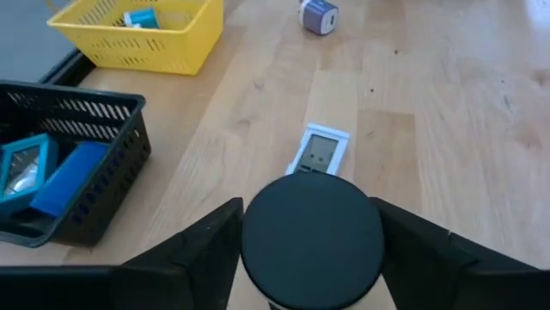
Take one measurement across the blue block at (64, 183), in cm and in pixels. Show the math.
Actual span ≈ 6.2 cm
Edges: (44, 212), (94, 142)
Apparent span = √((94 − 44)² + (212 − 142)²) = 86 px
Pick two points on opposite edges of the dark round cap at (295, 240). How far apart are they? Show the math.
Actual span ≈ 4.2 cm
Edges: (242, 240), (383, 240)
Apparent span = 383 − 242 = 141 px
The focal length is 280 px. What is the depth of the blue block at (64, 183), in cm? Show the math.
Depth = focal length × actual span / apparent span = 280 × 6.2 / 86 = 20.2 cm
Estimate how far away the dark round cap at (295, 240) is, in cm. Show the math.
Depth = focal length × actual span / apparent span = 280 × 4.2 / 141 = 8.3 cm
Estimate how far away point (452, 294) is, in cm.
6.0
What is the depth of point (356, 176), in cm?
21.1
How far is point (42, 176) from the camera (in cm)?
21.1
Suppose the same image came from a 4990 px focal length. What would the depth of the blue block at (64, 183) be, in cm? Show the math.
Depth = focal length × actual span / apparent span = 4990 × 6.2 / 86 = 359.7 cm
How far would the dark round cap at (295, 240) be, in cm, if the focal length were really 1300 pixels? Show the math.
Depth = focal length × actual span / apparent span = 1300 × 4.2 / 141 = 38.7 cm
